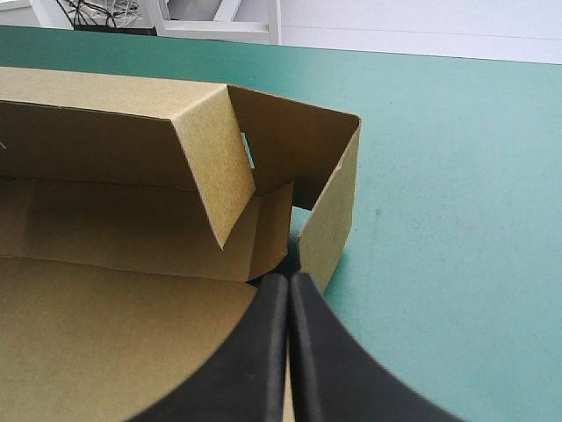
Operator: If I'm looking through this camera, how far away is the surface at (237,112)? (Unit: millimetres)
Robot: 380 mm
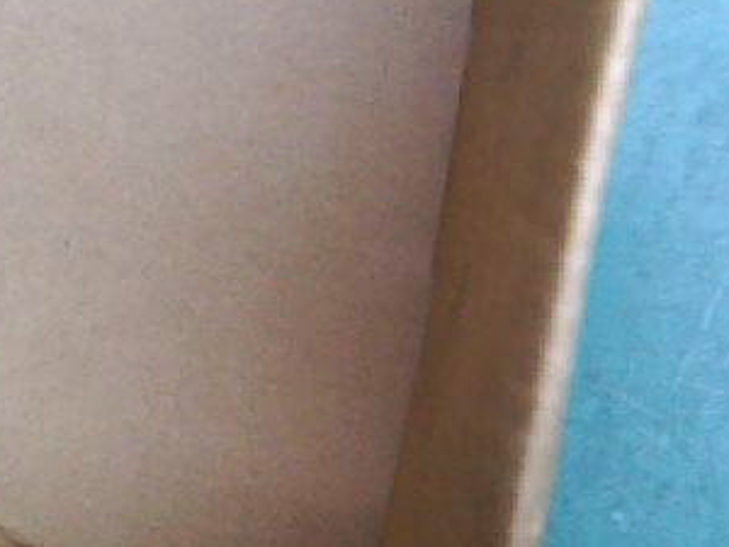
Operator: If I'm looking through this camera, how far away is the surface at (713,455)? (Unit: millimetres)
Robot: 221 mm
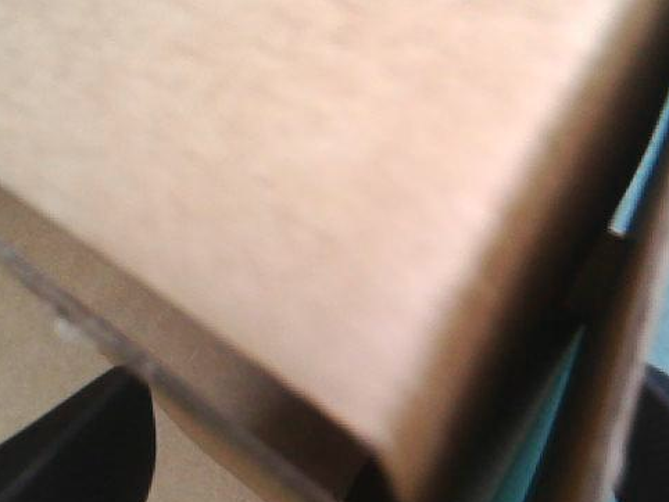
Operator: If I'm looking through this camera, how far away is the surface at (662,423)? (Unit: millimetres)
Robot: 100 mm
